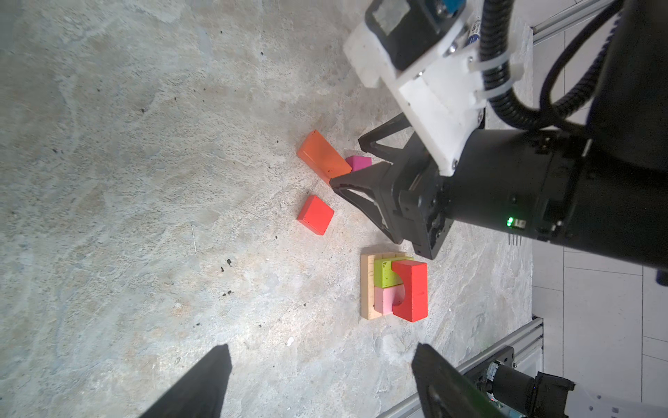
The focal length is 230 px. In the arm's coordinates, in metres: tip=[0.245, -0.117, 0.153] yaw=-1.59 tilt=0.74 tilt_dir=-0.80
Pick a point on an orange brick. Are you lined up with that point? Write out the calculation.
Orange brick: pixel (318, 154)
Where the gripper would land if lowered vertically: (234, 286)
Offset right in the picture ≈ 0.080 m
Offset up in the picture ≈ 0.125 m
Picture right, in the arm's axes = (cos(yaw), sin(yaw)) = (cos(-1.59), sin(-1.59)) = (-0.019, -1.000)
Picture up, in the arm's axes = (-sin(yaw), cos(yaw)) = (1.000, -0.019)
Move = offset right × picture right + offset up × picture up = 0.080 × (-0.019, -1.000) + 0.125 × (1.000, -0.019) = (0.123, -0.082) m
New position = tip + move = (0.245, -0.117) + (0.123, -0.082) = (0.368, -0.199) m
Distance to move = √(0.123² + (-0.082)²) = 0.148 m
Lined up (within 0.02 m)? 0.148 ≥ 0.02, so no
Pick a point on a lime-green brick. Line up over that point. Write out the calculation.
Lime-green brick: pixel (386, 279)
Where the gripper would land if lowered vertically: (234, 286)
Offset right in the picture ≈ 0.169 m
Offset up in the picture ≈ -0.007 m (as if seen from straight overhead; perspective puts the point's pixel above the landing spot)
Picture right, in the arm's axes = (cos(yaw), sin(yaw)) = (cos(-1.59), sin(-1.59)) = (-0.019, -1.000)
Picture up, in the arm's axes = (-sin(yaw), cos(yaw)) = (1.000, -0.019)
Move = offset right × picture right + offset up × picture up = 0.169 × (-0.019, -1.000) + (-0.007) × (1.000, -0.019) = (-0.010, -0.169) m
New position = tip + move = (0.245, -0.117) + (-0.010, -0.169) = (0.235, -0.286) m
Distance to move = √((-0.010)² + (-0.169)²) = 0.169 m
Lined up to begin with (within 0.02 m)? 0.169 ≥ 0.02, so no
